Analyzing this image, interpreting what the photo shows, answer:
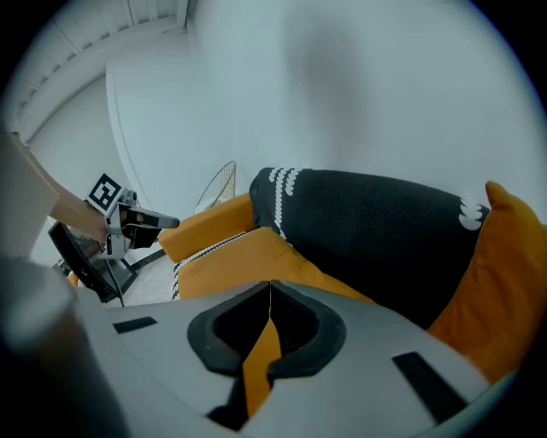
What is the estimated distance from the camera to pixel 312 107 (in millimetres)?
303

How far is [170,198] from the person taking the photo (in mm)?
1153

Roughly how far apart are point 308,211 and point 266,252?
7.16 inches

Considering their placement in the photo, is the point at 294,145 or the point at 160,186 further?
the point at 160,186

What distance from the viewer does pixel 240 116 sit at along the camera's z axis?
651 millimetres

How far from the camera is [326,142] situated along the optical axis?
326 mm

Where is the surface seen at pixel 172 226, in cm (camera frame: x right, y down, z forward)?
(-21.2, 2.2, 23.7)

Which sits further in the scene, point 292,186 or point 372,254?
point 292,186

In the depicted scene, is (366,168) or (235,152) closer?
(366,168)

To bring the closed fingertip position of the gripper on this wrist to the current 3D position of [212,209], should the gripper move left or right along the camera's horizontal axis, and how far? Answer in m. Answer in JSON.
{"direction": "left", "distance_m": 0.309}

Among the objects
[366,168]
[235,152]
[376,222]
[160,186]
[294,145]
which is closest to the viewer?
[376,222]

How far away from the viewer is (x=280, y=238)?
0.413m

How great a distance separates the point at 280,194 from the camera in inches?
20.12

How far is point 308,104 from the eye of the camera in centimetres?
30.7

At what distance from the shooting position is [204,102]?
3.282ft

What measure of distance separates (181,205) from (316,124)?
1.443 metres

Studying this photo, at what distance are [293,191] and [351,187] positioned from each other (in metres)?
0.204

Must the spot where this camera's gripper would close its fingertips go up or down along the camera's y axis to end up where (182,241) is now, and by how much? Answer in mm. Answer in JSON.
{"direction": "down", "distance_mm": 77}

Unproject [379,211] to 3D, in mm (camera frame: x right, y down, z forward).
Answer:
(223, -9, 220)

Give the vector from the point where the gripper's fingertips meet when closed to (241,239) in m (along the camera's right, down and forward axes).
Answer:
(-0.095, 0.028, 0.320)

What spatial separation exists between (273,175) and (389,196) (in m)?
0.432

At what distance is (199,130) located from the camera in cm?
104.3

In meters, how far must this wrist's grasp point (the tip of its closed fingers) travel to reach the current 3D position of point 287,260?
0.209

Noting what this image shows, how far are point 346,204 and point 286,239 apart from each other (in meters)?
0.298

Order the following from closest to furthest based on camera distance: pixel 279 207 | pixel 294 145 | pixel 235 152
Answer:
pixel 294 145, pixel 279 207, pixel 235 152

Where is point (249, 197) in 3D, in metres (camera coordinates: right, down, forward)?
(-0.120, -0.105, 0.711)

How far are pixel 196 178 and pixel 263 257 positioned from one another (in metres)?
1.263
